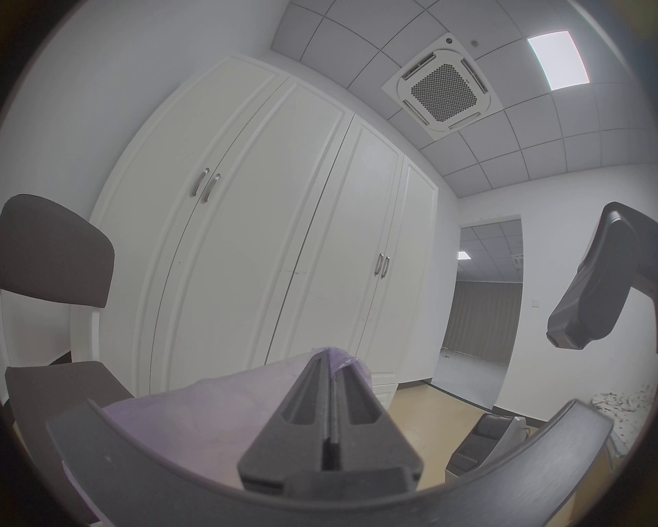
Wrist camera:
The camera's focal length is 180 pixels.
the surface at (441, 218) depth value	220 centimetres.
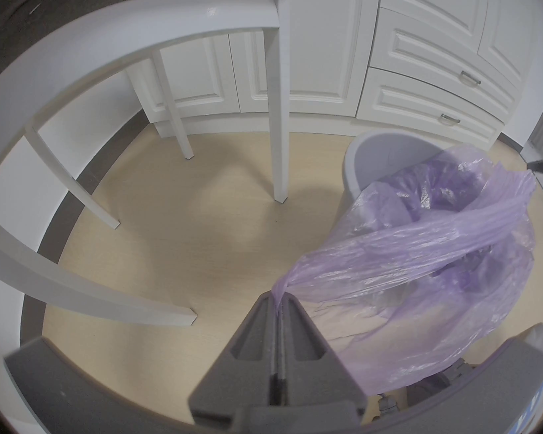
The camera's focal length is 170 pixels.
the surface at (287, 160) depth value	32 centimetres.
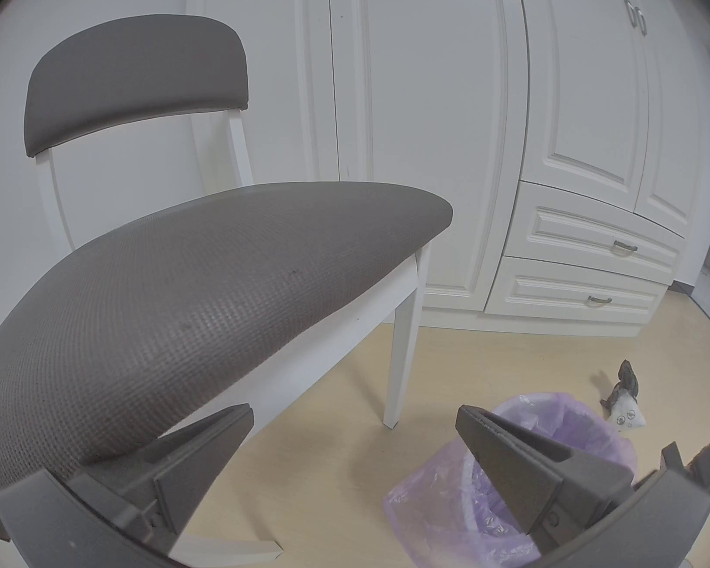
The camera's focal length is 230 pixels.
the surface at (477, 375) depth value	51 centimetres.
